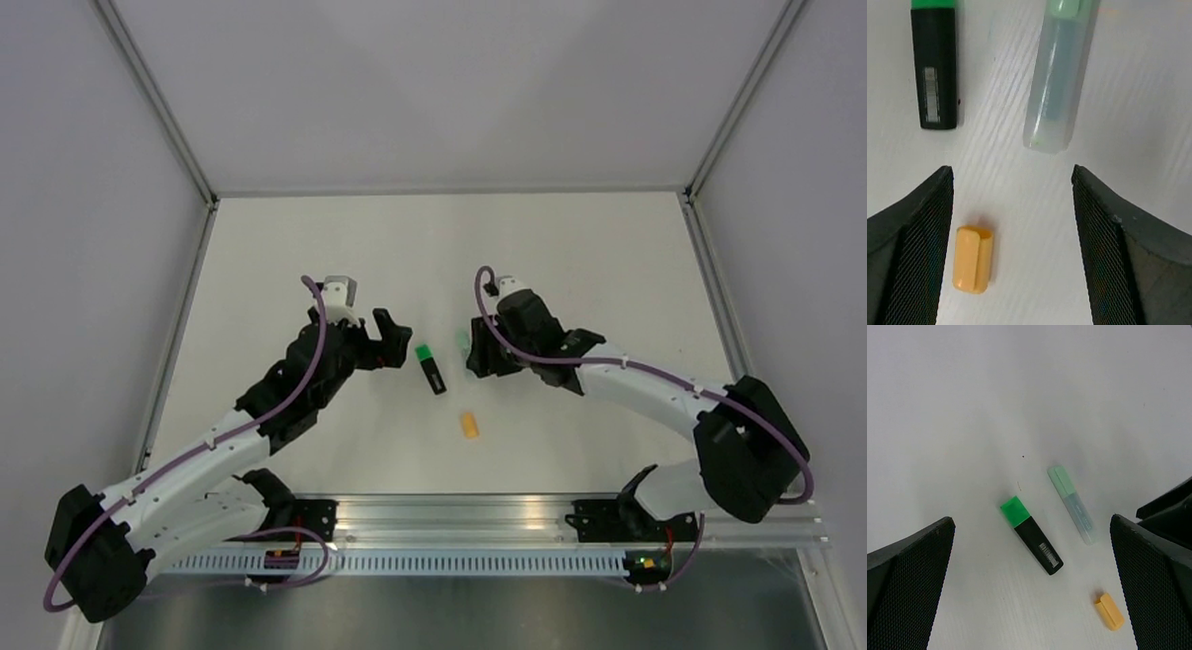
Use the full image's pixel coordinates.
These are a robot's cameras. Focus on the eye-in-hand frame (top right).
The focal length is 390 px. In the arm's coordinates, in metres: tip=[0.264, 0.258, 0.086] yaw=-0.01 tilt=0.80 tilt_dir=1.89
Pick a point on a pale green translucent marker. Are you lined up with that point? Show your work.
Pale green translucent marker: at (1063, 41)
Going straight down, the gripper lands at: (1053, 144)
Gap right in the picture ≈ 0.006 m
Gap up in the picture ≈ 0.056 m
Picture right, in the arm's axes = (cos(yaw), sin(yaw)) = (cos(-0.01), sin(-0.01)) = (1.000, -0.010)
Picture up, in the arm's axes = (-sin(yaw), cos(yaw)) = (0.010, 1.000)
Move = gap right · picture right + gap up · picture up = 0.006 · (1.000, -0.010) + 0.056 · (0.010, 1.000) = (0.007, 0.056) m
Target = tip + move = (0.264, 0.258) + (0.007, 0.056) = (0.271, 0.314) m
Length of the move = √(0.007² + 0.056²) = 0.056 m
Lined up (within 0.02 m)? 0.056 ≥ 0.02, so no
